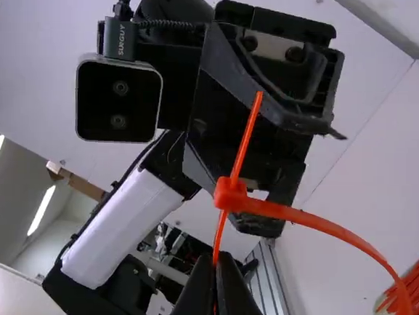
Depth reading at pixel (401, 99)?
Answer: Roughly 71 cm.
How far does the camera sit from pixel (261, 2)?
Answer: Roughly 71 cm.
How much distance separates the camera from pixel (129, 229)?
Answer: Roughly 30 cm.
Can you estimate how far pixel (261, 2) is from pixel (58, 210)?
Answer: Roughly 483 cm.
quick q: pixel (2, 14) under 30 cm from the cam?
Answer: No.
